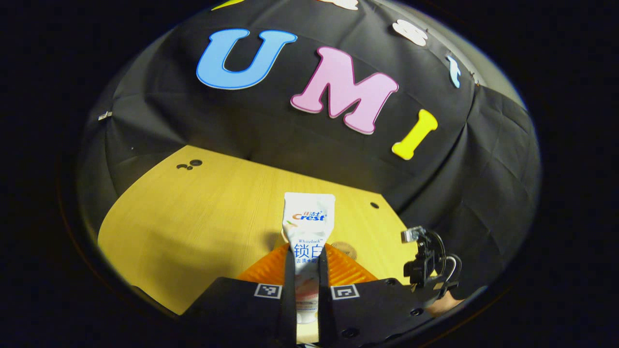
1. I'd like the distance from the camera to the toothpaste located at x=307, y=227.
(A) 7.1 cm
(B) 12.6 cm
B
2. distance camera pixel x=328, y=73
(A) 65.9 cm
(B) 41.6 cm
B
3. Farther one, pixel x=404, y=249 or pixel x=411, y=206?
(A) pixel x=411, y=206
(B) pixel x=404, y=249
A
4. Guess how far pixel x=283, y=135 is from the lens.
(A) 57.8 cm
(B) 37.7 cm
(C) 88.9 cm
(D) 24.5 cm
A
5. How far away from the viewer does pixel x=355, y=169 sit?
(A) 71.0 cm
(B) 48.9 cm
A
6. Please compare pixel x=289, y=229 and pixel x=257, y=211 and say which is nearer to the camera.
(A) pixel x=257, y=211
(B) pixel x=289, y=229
B
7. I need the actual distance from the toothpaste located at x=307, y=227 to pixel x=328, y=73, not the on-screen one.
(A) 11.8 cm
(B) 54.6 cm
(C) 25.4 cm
B
